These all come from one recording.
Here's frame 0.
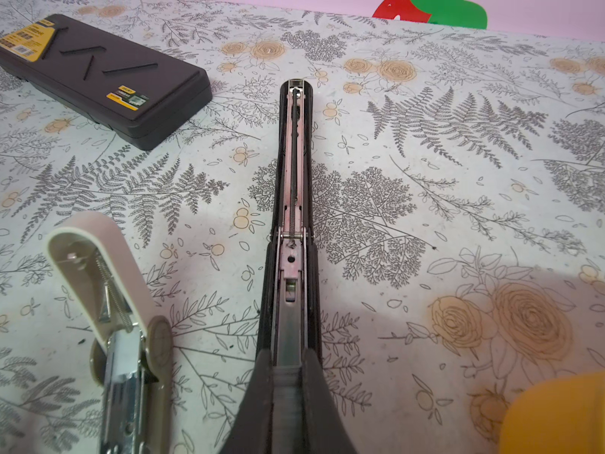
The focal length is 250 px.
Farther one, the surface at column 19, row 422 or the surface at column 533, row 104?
The surface at column 533, row 104.
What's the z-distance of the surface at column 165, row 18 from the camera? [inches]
Approximately 13.2 inches.
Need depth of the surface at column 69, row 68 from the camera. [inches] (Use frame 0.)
Approximately 8.9 inches.
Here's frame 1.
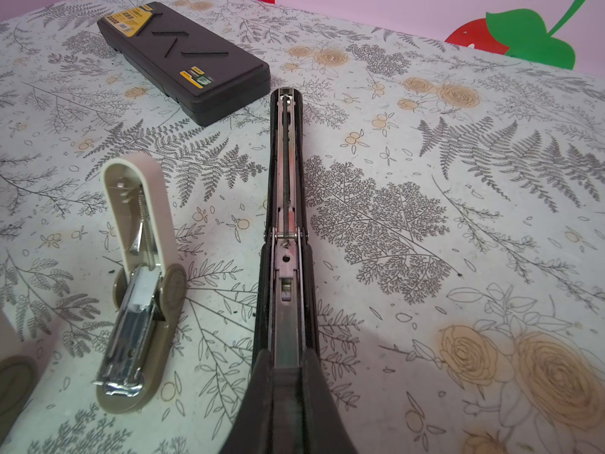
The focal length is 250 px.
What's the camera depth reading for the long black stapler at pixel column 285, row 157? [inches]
Approximately 6.8 inches.
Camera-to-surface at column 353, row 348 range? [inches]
Approximately 5.4 inches.
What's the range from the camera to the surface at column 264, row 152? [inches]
Approximately 8.5 inches.
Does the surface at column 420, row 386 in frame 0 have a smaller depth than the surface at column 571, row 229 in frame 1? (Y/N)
Y.
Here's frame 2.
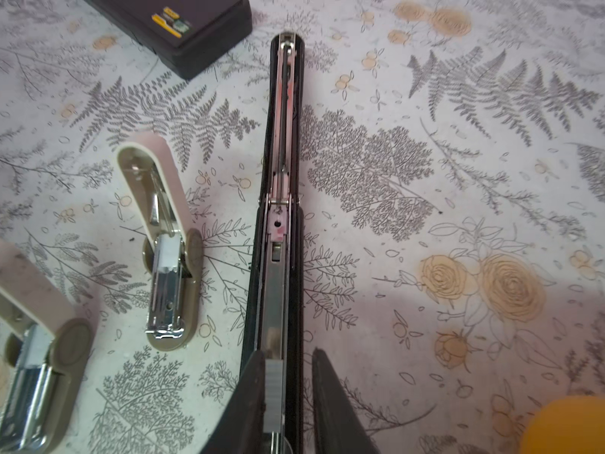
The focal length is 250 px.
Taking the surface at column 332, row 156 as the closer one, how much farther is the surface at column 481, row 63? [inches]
Approximately 1.5 inches.
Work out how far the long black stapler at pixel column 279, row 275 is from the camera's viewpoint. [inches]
Approximately 5.4 inches.
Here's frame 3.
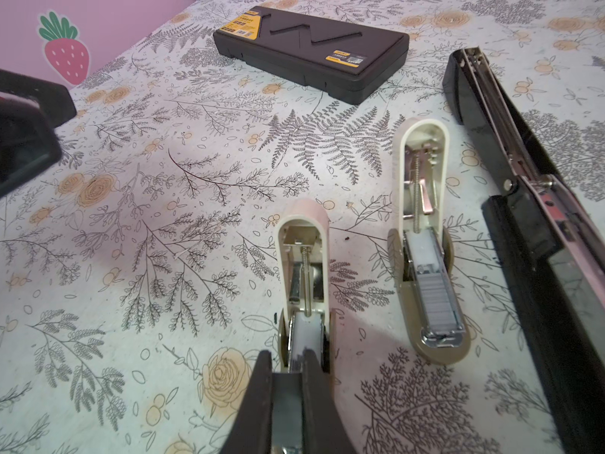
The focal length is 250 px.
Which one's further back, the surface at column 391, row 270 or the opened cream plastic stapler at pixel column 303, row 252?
The surface at column 391, row 270.
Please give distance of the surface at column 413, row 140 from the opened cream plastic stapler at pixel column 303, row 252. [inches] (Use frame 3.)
Approximately 2.9 inches.
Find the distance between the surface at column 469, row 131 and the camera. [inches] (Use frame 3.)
Approximately 7.8 inches.
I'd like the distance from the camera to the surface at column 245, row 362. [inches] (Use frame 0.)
Approximately 5.3 inches.
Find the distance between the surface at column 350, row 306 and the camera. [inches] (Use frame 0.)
Approximately 5.9 inches.
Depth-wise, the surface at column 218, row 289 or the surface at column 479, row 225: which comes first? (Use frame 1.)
The surface at column 218, row 289.
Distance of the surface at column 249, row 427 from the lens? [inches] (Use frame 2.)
Approximately 2.5 inches.
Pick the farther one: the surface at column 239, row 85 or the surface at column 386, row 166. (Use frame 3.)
The surface at column 239, row 85.
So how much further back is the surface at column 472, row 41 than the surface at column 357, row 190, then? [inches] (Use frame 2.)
Approximately 2.3 inches.
